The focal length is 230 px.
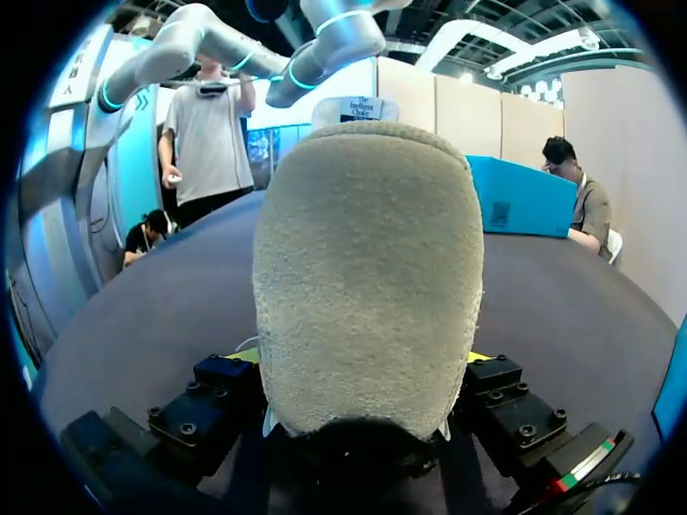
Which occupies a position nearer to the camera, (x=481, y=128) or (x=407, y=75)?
(x=407, y=75)

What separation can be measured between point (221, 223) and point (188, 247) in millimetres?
133

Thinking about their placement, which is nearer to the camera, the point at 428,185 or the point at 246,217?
the point at 428,185

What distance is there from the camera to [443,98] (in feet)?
5.54

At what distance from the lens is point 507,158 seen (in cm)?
190.0

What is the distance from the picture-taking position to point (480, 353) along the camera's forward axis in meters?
0.13

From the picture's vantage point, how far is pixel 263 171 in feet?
6.32

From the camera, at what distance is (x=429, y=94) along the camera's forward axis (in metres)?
1.67

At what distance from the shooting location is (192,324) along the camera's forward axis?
0.15 metres

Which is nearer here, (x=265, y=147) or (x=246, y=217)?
(x=246, y=217)

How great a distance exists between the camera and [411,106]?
1.67m

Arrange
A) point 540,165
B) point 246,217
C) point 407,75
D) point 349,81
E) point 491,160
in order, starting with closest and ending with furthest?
point 491,160 → point 246,217 → point 349,81 → point 407,75 → point 540,165

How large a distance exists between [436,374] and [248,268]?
0.806 feet

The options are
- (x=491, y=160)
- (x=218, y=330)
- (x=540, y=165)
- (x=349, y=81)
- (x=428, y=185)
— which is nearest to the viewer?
(x=428, y=185)

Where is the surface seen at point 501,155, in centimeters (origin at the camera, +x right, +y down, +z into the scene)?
(156.5, -119.3, 190.6)

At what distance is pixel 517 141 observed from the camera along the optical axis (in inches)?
69.31

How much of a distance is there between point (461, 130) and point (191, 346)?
2.50 m

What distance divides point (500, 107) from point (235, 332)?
9.353ft

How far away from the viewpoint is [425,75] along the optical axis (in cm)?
155.9

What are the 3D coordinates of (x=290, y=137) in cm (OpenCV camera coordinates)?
(-62.2, -114.7, 176.3)

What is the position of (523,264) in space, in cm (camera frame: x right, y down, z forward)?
(23.2, 0.1, 25.8)

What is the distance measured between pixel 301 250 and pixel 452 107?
2.48 metres

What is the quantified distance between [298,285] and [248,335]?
0.13m
